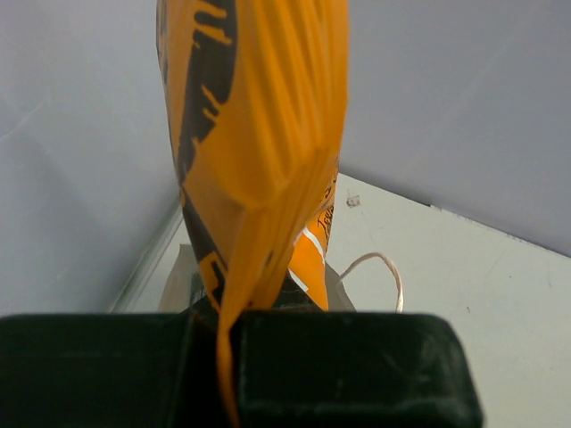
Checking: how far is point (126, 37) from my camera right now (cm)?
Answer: 36.5 centimeters
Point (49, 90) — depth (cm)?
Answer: 30.0 centimeters
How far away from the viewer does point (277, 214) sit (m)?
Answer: 0.069 meters
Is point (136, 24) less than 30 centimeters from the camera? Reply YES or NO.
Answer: NO
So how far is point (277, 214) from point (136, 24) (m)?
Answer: 0.398 meters
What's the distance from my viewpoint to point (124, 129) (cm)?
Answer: 42.6 centimeters
